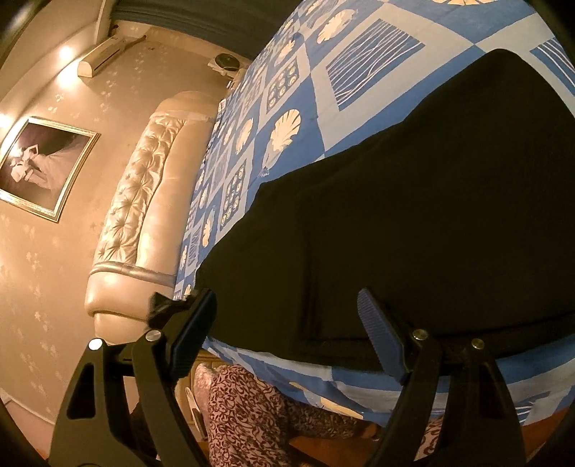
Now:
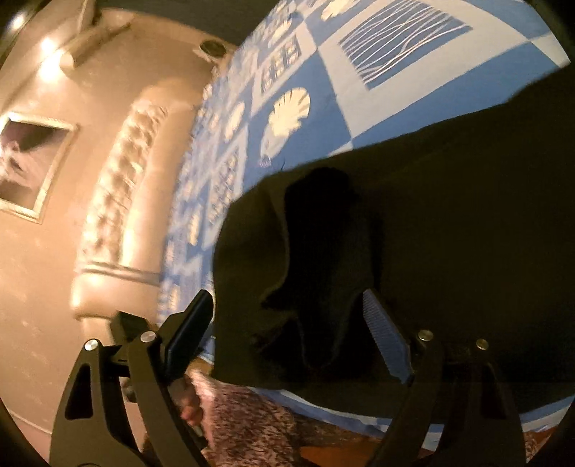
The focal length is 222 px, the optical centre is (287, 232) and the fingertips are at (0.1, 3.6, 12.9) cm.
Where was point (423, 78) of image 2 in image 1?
[379, 97]
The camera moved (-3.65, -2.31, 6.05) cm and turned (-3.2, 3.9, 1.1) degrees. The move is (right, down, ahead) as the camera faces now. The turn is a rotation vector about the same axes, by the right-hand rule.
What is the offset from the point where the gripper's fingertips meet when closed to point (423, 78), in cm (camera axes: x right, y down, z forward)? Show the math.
Same point in image 1: (379, 97)
Lens distortion: too large to triangulate
Depth ≈ 13.4 cm
Right of the camera ≈ 12.1 cm
Down from the camera ≈ -13.8 cm
Offset = (right, down, depth) − fingertips = (12.1, -13.8, 13.4) − (0.1, 3.6, 12.9) = (12.0, -17.4, 0.5) cm
Is that point where the fingertips would close? no
